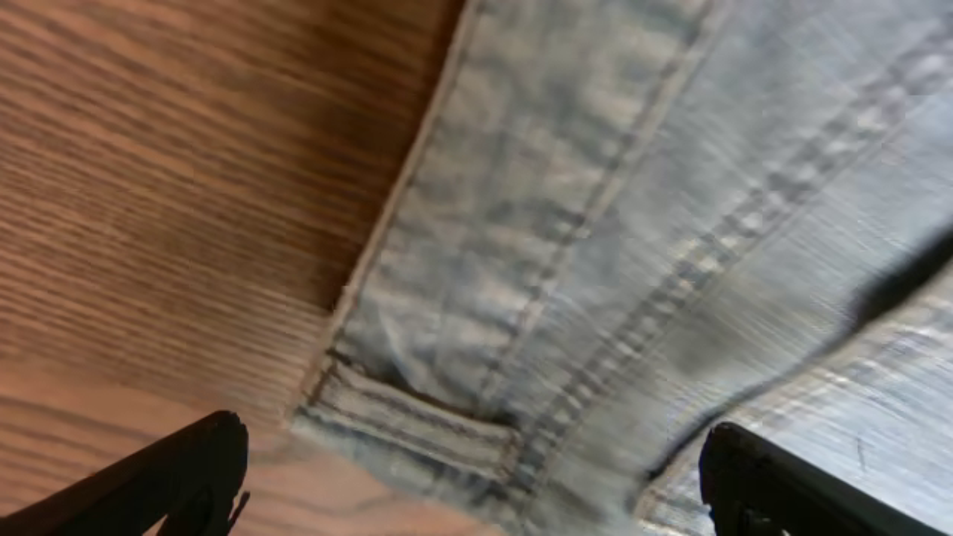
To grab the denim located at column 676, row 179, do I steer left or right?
Right.
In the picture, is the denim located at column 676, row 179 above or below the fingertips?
Above.
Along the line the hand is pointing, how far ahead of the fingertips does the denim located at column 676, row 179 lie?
Approximately 0.028 meters.
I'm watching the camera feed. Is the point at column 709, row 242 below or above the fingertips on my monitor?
Above.
